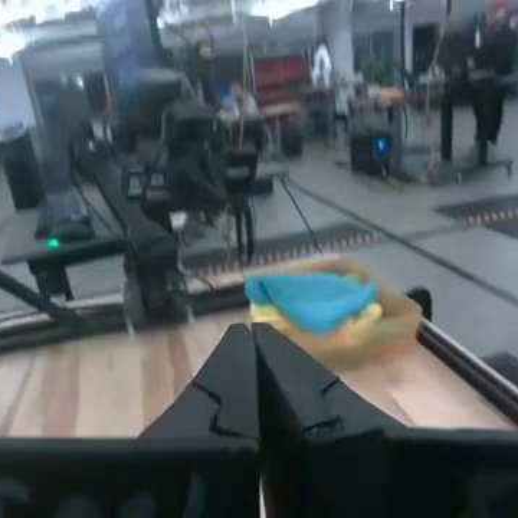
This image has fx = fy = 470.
Q: Quick one: depth of the teal microfiber towel @ column 317, row 300?
[a] 33.6 cm [b] 124.5 cm [c] 239.8 cm [d] 64.7 cm
A: [d]
Q: Before I go further, how long is the teal microfiber towel @ column 317, row 300?
[a] 17.0 cm [b] 11.8 cm
A: [a]
